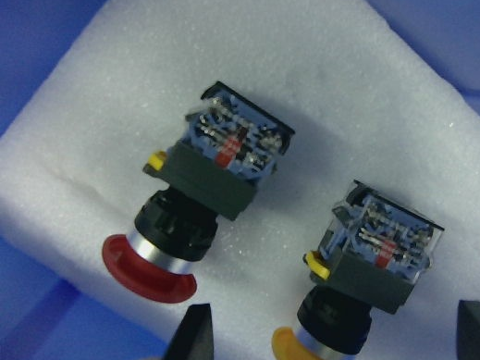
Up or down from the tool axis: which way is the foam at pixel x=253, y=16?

Up.

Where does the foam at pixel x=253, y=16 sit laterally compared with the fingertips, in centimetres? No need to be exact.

Left by 3 centimetres.

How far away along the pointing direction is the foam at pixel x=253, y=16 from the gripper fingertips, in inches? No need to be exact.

1 inch.

